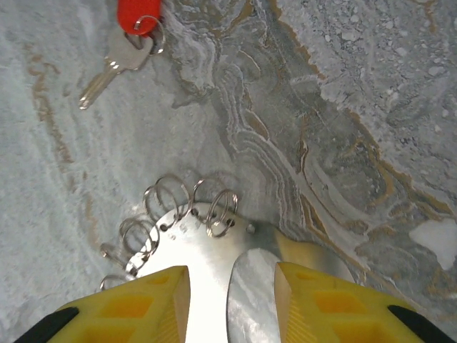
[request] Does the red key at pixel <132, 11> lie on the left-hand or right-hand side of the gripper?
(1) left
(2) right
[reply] 1
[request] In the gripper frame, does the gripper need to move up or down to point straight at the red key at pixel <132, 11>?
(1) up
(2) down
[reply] 1
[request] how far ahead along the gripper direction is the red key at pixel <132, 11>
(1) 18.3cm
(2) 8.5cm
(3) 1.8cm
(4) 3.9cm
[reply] 2
